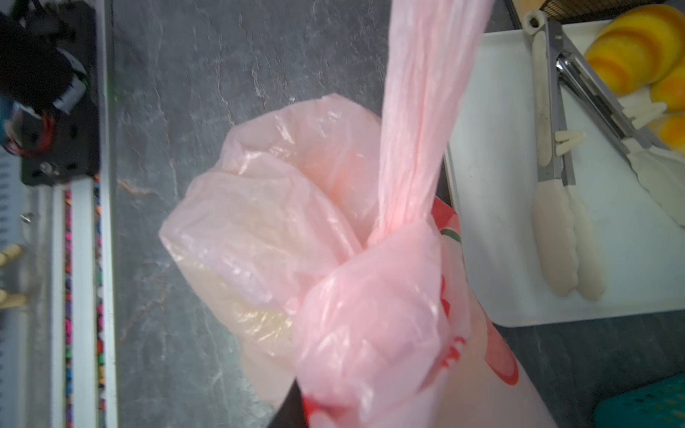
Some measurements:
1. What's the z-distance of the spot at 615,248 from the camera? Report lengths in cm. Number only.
22.7
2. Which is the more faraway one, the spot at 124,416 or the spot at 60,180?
spot at 60,180
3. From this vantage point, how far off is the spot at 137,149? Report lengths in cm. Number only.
25.8
